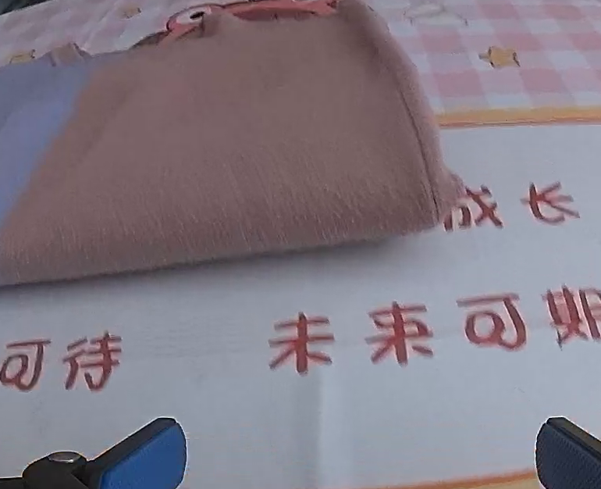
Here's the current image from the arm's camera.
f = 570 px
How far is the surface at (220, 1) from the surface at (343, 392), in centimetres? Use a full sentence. The vector from the surface at (220, 1) to the surface at (343, 392) has a length of 38.6 cm.
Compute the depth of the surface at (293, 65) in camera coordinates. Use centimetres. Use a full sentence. From where the picture was taken, the surface at (293, 65) is about 30.8 cm away.
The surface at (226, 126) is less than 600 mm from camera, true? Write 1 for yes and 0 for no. 1
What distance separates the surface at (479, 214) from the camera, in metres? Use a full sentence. The distance from the camera to the surface at (479, 214) is 0.252 m.
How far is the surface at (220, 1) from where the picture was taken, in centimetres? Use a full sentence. Looking through the camera, the surface at (220, 1) is about 47.1 cm away.
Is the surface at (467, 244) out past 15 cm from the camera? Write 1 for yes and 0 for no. 1
